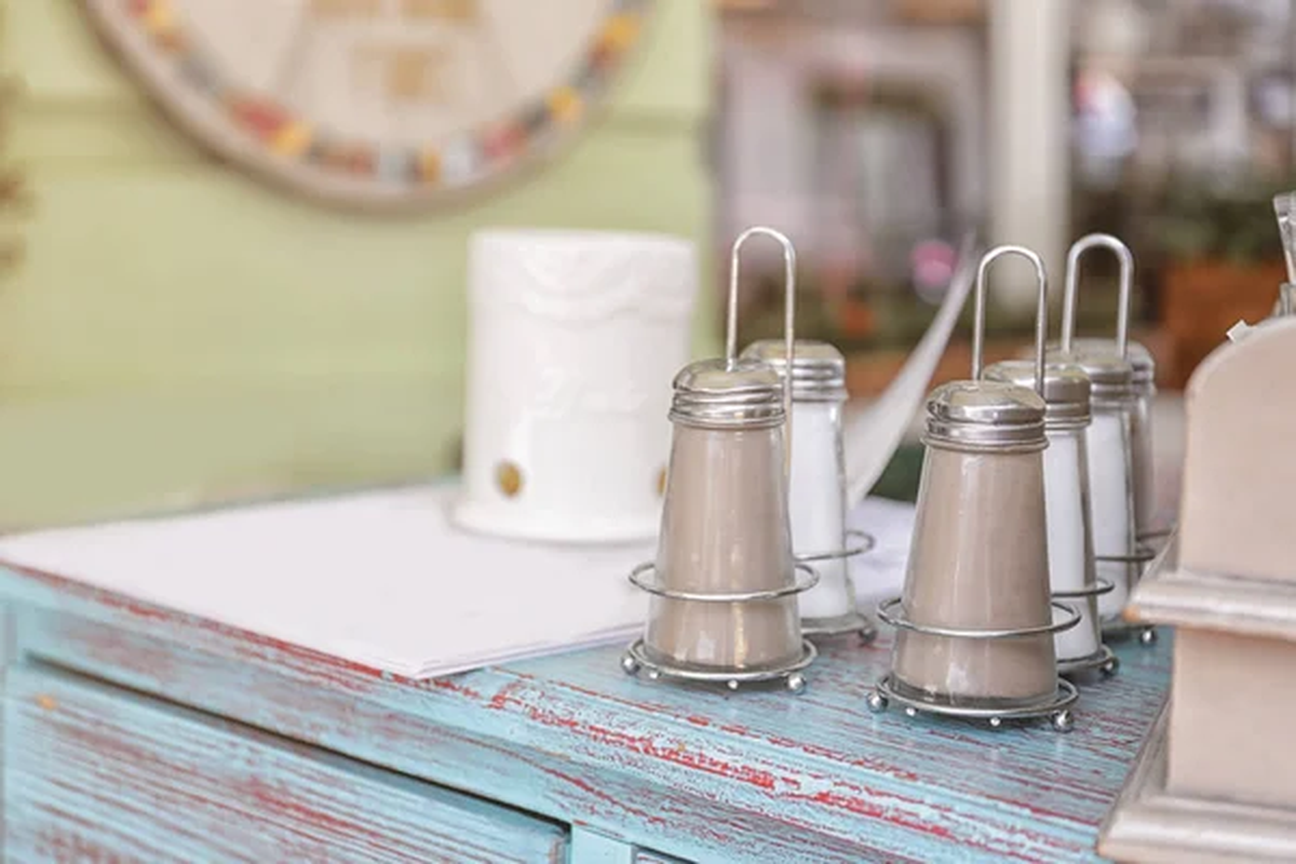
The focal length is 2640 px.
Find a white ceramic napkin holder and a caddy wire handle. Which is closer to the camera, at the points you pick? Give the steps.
White ceramic napkin holder: pixel (573, 381), depth ≈ 118.1 cm
Caddy wire handle: pixel (787, 320), depth ≈ 94.9 cm
Compare the depths: 94.9 < 118.1
Closer: caddy wire handle
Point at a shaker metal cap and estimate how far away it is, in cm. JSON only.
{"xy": [986, 415], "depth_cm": 85.5}
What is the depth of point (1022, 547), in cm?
86.3
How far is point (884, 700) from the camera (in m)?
0.880
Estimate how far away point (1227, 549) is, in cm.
76.3
